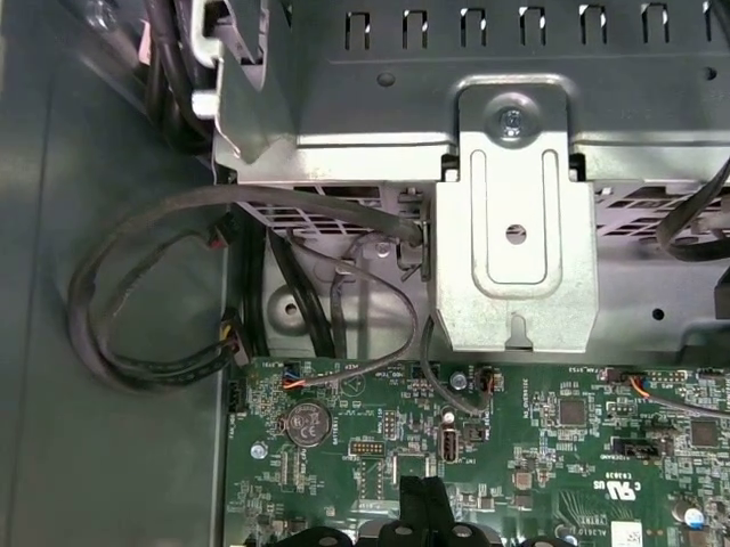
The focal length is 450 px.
(1) How broad is the silver bracket located at x=516, y=222? Reply in plain English.
Solution: I'd put it at 4.8 centimetres.
(2) Please tell me how long the silver bracket located at x=516, y=222 is. Reply in plain English.
Solution: It's 7.6 centimetres long.
(3) Now find how far the silver bracket located at x=516, y=222 is from the green motherboard located at x=572, y=458. Reply in plain English.
Solution: Somewhere around 13.0 centimetres.
(4) The silver bracket located at x=516, y=222 is how far from the camera? Reply in plain English.
Solution: Estimated at 13.6 centimetres.
